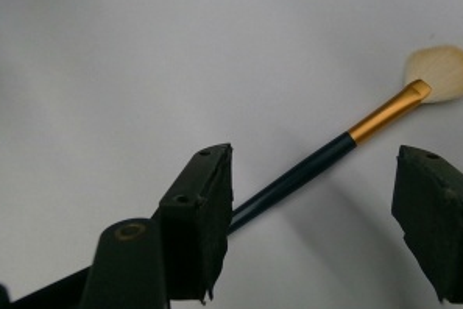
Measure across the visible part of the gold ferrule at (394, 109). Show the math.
True span ≈ 3.5 cm
Opposite edges: (354, 140), (427, 84)
Apparent span = sqrt((427 - 354)^2 + (140 - 84)^2) = 92 px
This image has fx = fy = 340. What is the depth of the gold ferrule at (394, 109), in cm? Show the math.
Distance = focal length * true span / apparent span = 340 * 3.5 / 92 = 12.9 cm
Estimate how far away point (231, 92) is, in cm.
15.1
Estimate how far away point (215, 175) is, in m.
0.084
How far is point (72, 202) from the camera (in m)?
0.152
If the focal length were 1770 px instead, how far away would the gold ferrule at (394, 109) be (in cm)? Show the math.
Distance = focal length * true span / apparent span = 1770 * 3.5 / 92 = 67.3 cm
